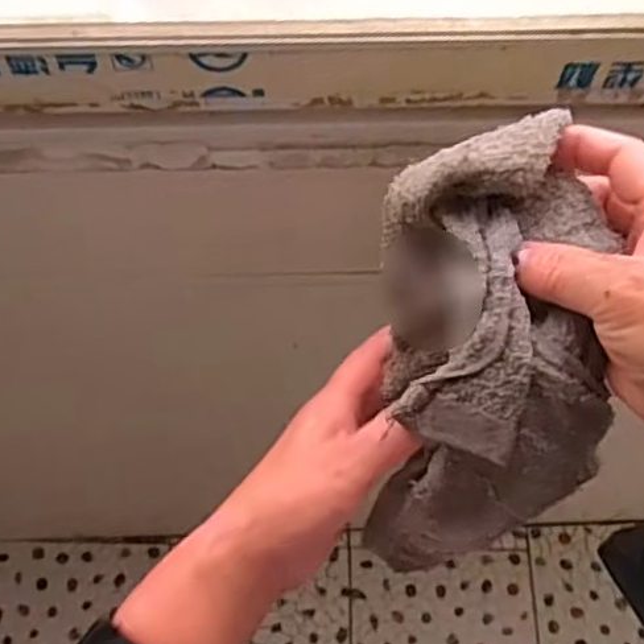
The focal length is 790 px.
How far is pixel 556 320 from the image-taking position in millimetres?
322

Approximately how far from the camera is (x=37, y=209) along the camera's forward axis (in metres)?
1.498

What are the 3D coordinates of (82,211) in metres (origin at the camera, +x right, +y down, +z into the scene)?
(-0.474, -0.218, 1.553)

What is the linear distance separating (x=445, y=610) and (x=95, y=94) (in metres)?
1.101

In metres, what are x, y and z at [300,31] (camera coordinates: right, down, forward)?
(-0.010, -0.136, 0.371)

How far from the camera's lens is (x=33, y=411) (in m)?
1.479

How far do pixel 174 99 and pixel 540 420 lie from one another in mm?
238

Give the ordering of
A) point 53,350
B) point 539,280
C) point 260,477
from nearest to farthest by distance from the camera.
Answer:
1. point 539,280
2. point 260,477
3. point 53,350

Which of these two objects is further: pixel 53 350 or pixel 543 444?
pixel 53 350

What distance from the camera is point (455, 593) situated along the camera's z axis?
128.7cm

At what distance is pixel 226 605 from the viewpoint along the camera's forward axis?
1.083ft

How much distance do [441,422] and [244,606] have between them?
0.381ft

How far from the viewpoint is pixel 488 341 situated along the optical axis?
0.318 m

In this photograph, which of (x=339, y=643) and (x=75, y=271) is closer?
(x=339, y=643)

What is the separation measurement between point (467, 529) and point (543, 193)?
15.4 cm

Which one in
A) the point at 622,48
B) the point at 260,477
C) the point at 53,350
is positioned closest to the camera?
the point at 260,477

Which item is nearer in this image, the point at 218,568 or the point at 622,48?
the point at 218,568

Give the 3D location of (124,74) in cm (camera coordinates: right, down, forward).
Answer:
(-9.7, -12.1, 38.7)

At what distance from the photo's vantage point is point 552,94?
1.352 feet

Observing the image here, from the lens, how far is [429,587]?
128.7 cm

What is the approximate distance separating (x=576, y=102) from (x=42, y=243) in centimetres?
128.2

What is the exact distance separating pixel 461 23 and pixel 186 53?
131 mm

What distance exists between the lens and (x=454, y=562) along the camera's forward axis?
1293 mm
